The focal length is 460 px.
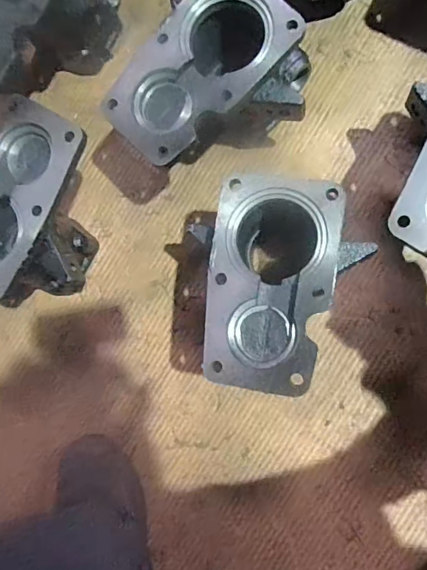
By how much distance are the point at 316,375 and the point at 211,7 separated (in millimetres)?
383

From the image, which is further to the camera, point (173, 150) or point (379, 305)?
point (379, 305)

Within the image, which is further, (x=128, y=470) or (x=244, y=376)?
(x=128, y=470)

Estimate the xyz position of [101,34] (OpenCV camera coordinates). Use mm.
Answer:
(-133, -299, 561)

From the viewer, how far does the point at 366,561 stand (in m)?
0.47

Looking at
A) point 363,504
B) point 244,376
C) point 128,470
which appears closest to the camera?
point 244,376

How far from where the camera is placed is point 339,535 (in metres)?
0.48

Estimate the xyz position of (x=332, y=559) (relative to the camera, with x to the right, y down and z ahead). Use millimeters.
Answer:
(128, 295, 478)

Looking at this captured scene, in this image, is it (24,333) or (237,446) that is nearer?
(237,446)

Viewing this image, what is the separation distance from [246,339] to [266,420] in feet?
0.48

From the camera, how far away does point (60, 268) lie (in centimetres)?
46.7

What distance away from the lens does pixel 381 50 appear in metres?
0.52

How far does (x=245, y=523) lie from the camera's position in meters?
0.50

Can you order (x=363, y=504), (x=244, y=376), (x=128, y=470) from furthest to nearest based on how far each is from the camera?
1. (x=128, y=470)
2. (x=363, y=504)
3. (x=244, y=376)

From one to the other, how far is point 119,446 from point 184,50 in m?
0.43

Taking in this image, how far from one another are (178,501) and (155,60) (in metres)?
0.46

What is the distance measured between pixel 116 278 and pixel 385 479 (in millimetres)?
379

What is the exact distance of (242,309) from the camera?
40.4cm

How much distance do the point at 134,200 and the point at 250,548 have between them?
0.42 metres

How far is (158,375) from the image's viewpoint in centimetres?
53.6

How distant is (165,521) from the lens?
1.692ft

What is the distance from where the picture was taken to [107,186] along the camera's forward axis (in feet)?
1.87

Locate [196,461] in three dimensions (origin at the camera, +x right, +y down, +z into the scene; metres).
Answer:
(-0.018, 0.202, 0.518)
